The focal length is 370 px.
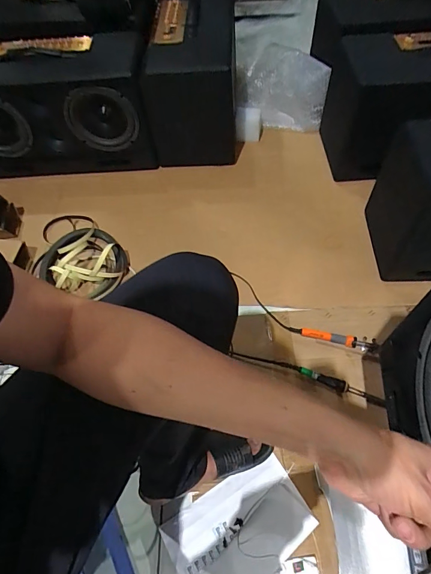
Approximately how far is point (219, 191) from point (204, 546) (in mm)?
961

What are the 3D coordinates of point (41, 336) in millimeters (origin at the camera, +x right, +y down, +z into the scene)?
(-142, 41, 303)

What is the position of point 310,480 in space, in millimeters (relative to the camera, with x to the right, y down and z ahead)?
(195, 399, 745)

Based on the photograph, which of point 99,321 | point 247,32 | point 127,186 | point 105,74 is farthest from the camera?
point 247,32

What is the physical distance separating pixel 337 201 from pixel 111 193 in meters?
0.748

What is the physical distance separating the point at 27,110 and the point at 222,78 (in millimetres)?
599

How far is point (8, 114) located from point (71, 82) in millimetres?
228

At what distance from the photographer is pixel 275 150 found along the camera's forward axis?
129.5 cm

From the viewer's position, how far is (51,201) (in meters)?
1.238

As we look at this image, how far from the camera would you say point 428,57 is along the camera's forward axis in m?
1.007

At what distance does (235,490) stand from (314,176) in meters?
0.961

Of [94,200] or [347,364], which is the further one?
[94,200]

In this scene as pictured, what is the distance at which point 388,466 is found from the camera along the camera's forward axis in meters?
0.276

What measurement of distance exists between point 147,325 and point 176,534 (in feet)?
1.856

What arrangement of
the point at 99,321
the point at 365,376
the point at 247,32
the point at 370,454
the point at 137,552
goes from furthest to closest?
the point at 247,32, the point at 365,376, the point at 137,552, the point at 99,321, the point at 370,454

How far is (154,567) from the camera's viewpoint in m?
0.681

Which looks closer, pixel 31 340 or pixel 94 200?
pixel 31 340

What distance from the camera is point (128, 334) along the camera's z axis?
1.064ft

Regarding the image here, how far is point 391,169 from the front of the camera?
860mm

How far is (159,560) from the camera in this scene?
0.687m

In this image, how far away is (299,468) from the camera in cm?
74.7

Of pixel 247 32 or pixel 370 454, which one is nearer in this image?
pixel 370 454

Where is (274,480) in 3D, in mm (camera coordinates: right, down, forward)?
(118, 388, 728)
